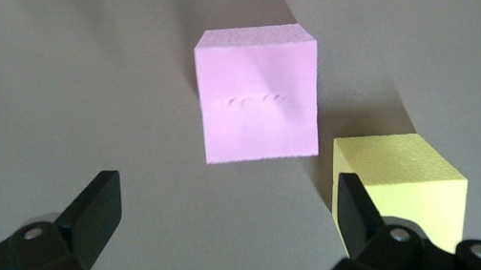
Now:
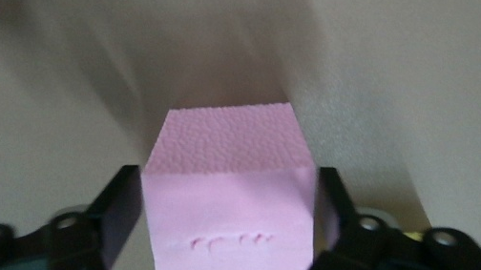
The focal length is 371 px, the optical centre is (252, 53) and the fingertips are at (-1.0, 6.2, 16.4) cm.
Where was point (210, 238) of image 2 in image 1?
[243, 98]
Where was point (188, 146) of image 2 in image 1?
[224, 39]
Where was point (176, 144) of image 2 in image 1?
[214, 39]
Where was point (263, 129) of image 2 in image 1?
[278, 32]
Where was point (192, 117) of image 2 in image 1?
[223, 31]
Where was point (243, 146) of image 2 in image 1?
[264, 37]
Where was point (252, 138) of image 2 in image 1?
[270, 35]
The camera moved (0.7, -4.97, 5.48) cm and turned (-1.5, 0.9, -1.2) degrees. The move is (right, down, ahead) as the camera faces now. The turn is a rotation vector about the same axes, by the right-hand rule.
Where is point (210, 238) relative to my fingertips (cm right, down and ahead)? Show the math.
In image 1: (243, 98)
Lens distortion: small
Without the rotation = (243, 98) rotated by (1.5, -0.9, 1.2) degrees = (236, 88)
Disparity in y = 88 - 238 = -150 px
Pixels from centre = 88 - 53 = 35 px
Depth = (focal length × move down - pixels from centre × move ahead) / disparity = (371 × (-4.97) - 35 × 5.48) / (-150) = (-1843.87 - 191.8) / (-150) = -2035.67 / (-150) = 13.6 cm
Right of the camera = (x - centre x) × depth / focal length = (210 - 252) × 13.6 / 371 = -1.5 cm
Down from the camera = (y - centre y) × depth / focal length = (238 - 53) × 13.6 / 371 = 6.8 cm
From the fingertips = (right, down, depth) - fingertips = (-1.5, 6.8, 13.6) - (-1.0, 6.2, 16.4) = (-0.5, 0.6, -2.8) cm
Would closing now pinch that exact spot? maybe
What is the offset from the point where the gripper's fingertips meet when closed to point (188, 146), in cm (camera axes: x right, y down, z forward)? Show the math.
In image 1: (224, 39)
Lens distortion: small
Without the rotation = (224, 39) rotated by (1.5, -0.9, 1.2) degrees = (218, 29)
Disparity in y = 29 - 146 = -117 px
Pixels from centre = 29 - 53 = -24 px
Depth = (focal length × move down - pixels from centre × move ahead) / disparity = (371 × (-4.97) - (-24) × 5.48) / (-117) = (-1843.87 - (-131.52)) / (-117) = -1712.35 / (-117) = 14.6 cm
Right of the camera = (x - centre x) × depth / focal length = (188 - 252) × 14.6 / 371 = -2.5 cm
Down from the camera = (y - centre y) × depth / focal length = (146 - 53) × 14.6 / 371 = 3.7 cm
From the fingertips = (right, down, depth) - fingertips = (-2.5, 3.7, 14.6) - (-1.0, 6.2, 16.4) = (-1.5, -2.5, -1.8) cm
Would closing now pinch that exact spot? no
